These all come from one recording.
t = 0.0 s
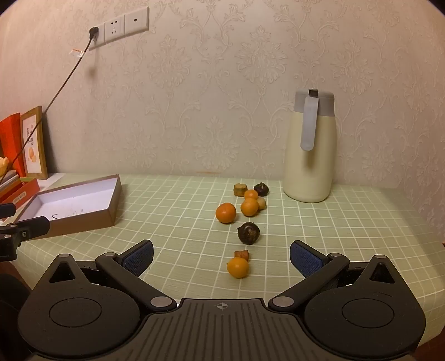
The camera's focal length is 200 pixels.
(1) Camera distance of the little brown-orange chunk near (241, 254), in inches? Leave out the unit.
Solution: 12.8
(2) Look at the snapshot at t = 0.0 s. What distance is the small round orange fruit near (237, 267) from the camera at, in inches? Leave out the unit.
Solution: 11.6
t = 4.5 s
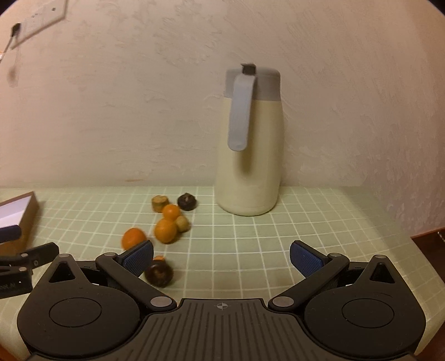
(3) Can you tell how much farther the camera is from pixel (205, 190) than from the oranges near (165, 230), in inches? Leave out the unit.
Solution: 6.5
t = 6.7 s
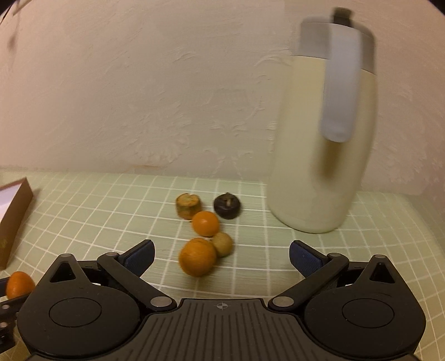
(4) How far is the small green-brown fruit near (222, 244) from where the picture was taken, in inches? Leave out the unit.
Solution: 8.7
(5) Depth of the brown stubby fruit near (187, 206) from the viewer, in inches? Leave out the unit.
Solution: 10.7
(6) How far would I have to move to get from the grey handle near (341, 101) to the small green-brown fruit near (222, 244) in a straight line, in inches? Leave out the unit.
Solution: 7.0
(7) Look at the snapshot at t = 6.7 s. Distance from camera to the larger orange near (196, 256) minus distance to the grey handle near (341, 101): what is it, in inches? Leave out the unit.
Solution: 2.5
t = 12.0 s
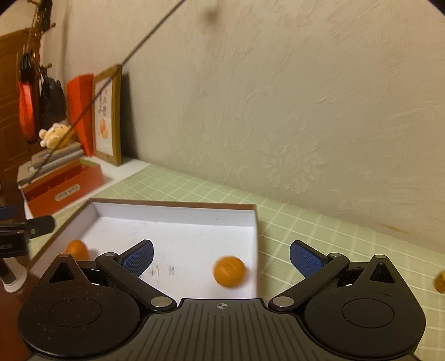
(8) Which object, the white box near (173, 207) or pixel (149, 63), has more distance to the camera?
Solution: pixel (149, 63)
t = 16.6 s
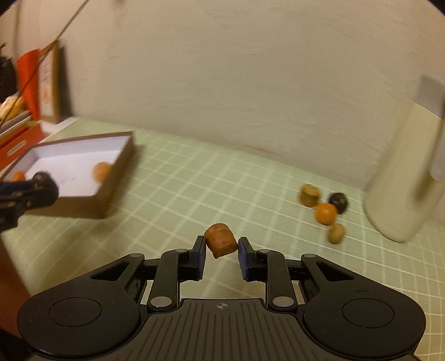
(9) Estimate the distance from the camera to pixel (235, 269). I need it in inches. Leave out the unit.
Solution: 9.1
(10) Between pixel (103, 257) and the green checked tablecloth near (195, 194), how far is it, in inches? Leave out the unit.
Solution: 6.6
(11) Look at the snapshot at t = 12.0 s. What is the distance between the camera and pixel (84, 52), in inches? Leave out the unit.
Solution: 27.3
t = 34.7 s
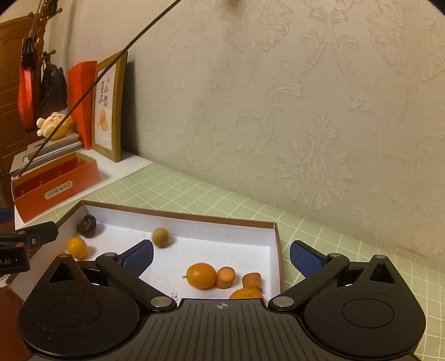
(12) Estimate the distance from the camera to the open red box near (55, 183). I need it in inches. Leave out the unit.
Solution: 14.1
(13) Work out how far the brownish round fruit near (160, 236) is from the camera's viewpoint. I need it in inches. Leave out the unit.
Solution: 11.0
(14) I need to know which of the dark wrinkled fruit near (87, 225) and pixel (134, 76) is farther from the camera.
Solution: pixel (134, 76)
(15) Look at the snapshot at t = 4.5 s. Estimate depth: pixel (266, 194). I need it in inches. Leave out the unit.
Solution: 14.7
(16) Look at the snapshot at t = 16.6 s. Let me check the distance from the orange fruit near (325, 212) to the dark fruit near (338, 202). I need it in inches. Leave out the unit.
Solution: 1.8
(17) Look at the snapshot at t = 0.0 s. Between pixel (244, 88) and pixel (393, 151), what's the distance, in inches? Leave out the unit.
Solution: 20.2
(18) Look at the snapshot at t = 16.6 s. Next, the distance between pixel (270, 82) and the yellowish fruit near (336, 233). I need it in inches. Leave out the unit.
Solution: 11.2
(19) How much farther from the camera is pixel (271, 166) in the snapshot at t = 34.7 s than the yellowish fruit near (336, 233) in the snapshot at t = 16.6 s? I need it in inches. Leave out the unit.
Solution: 5.0
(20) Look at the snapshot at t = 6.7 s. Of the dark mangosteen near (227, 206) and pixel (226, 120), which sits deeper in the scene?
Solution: pixel (226, 120)
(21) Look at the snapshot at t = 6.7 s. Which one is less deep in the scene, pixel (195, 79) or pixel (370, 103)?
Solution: pixel (370, 103)
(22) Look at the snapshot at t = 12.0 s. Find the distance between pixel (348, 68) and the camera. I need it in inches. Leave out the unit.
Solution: 9.6
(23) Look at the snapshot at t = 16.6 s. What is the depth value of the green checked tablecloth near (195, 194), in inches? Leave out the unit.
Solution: 12.8
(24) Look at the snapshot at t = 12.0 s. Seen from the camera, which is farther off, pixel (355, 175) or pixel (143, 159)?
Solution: pixel (143, 159)
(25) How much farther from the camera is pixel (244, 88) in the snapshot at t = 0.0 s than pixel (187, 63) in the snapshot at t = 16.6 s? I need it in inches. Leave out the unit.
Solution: 5.2
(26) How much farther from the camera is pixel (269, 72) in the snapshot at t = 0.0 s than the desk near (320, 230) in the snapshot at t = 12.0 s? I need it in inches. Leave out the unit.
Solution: 6.2
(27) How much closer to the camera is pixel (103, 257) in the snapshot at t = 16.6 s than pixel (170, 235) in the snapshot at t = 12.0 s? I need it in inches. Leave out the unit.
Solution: 4.3
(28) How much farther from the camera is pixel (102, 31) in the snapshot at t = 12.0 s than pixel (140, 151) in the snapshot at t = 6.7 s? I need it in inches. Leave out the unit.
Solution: 7.2
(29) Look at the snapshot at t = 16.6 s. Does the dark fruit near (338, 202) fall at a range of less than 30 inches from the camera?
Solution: yes
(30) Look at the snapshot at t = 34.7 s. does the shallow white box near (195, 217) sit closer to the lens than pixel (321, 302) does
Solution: no
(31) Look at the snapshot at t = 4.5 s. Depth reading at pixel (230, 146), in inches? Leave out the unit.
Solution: 11.3
